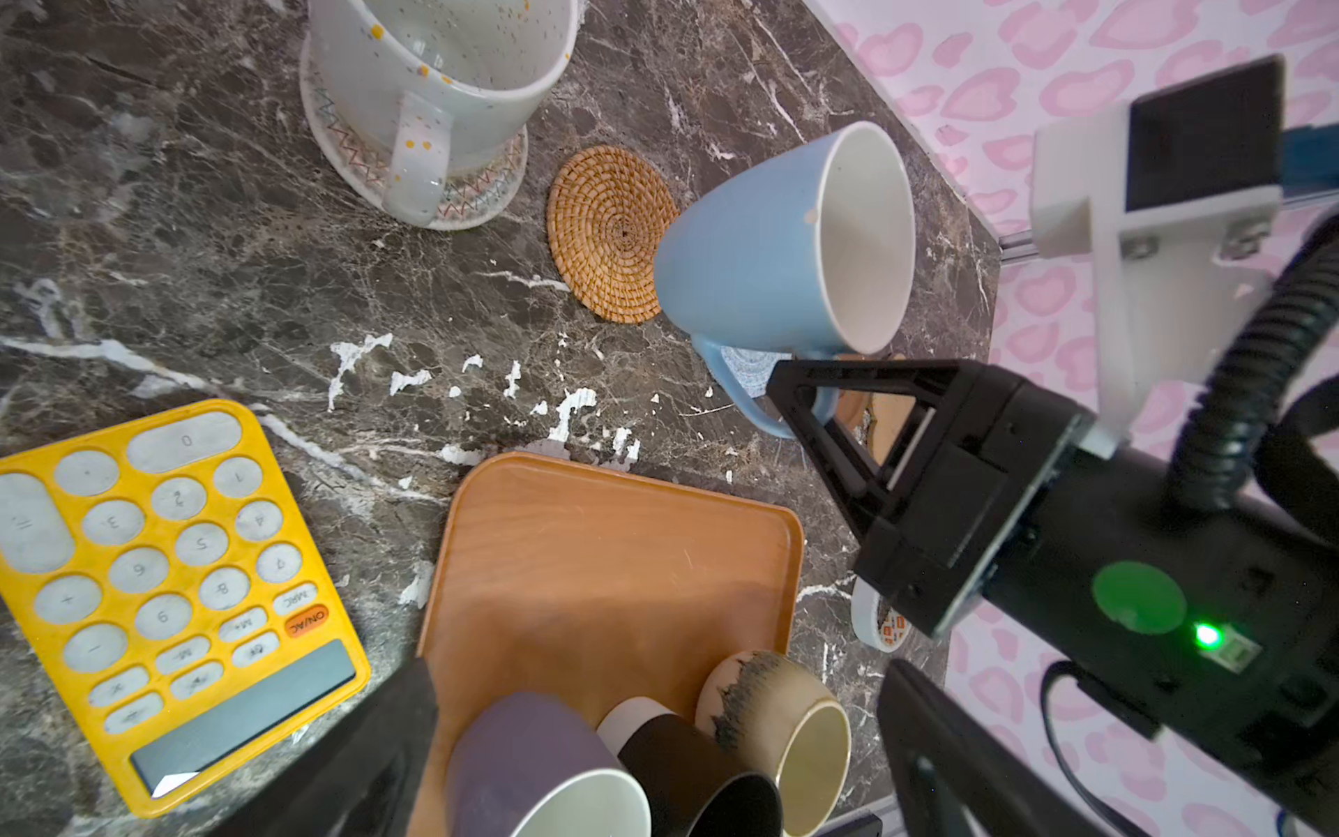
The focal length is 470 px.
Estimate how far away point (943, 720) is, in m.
0.07
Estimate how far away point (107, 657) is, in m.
0.18
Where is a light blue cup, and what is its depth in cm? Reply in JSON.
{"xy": [783, 246], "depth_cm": 17.3}
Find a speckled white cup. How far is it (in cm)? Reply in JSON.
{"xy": [434, 72], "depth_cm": 16.1}
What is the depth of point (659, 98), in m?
0.33
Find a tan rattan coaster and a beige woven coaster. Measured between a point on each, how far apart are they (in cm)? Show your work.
Tan rattan coaster: at (609, 232), depth ≈ 30.9 cm
Beige woven coaster: at (478, 199), depth ≈ 25.9 cm
Gap across the image ≈ 6.7 cm
Depth gap = 30.9 − 25.9 = 5.0 cm
Total distance = √(gap across the image² + depth gap²) = √(6.7² + 5.0²) = 8.4 cm
